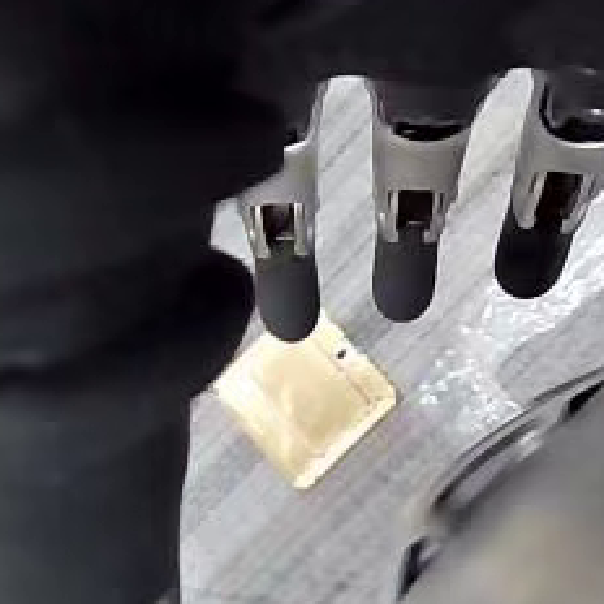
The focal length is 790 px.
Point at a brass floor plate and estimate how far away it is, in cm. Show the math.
Location: (311, 399)
Edge pixels: (256, 441), (350, 347)
Span in pixels = √((350 − 256)² + (441 − 347)²) = 133 px
Real span ≈ 10.6 cm
Distance from the camera = focal length × real span / span in pixels = 790 × 10.6 / 133 = 63.0 cm
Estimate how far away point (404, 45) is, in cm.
6.7
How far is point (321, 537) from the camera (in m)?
0.63
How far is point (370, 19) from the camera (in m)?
0.06
